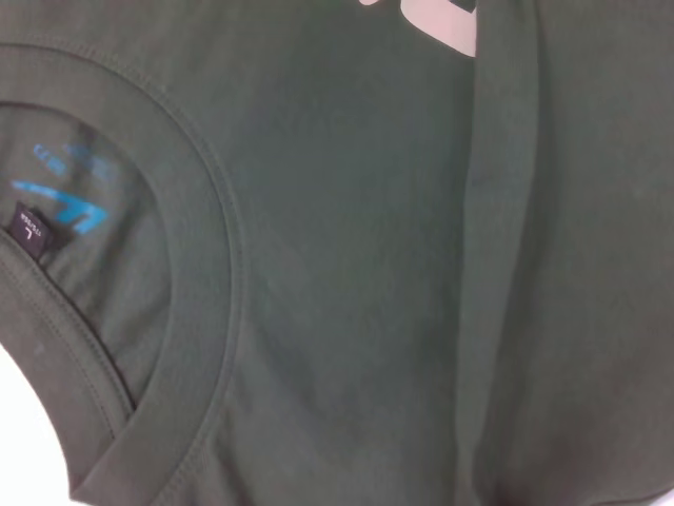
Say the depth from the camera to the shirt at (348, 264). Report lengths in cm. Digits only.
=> 21.4
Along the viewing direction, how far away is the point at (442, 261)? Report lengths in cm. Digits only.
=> 21.1
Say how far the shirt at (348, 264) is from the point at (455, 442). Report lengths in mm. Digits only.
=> 68
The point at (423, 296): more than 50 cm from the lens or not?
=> no
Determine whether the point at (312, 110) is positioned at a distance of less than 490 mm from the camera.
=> yes
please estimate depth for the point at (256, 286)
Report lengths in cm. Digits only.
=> 21.7
